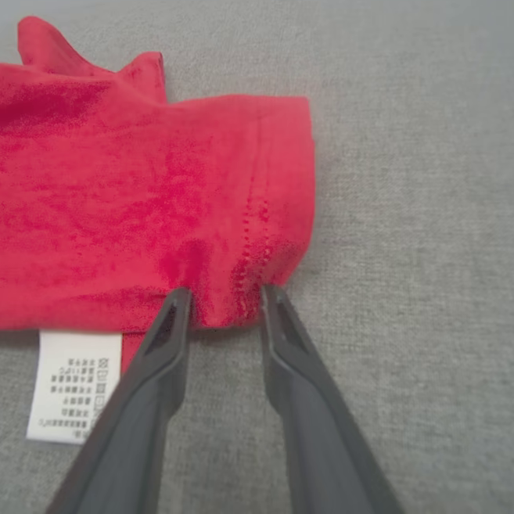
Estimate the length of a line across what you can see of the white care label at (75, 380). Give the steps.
True size ≈ 2.8 cm
Opposite edges: (67, 443), (82, 333)
Size in pixels = √((82 - 67)² + (443 - 333)²) = 111 px
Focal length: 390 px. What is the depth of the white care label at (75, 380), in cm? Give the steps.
Distance = focal length × true size / size in pixels = 390 × 2.8 / 111 = 9.8 cm
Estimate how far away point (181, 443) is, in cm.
9.2
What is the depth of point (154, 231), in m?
0.12
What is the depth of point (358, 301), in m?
0.10
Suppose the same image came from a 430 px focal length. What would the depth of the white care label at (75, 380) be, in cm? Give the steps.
Distance = focal length × true size / size in pixels = 430 × 2.8 / 111 = 10.8 cm
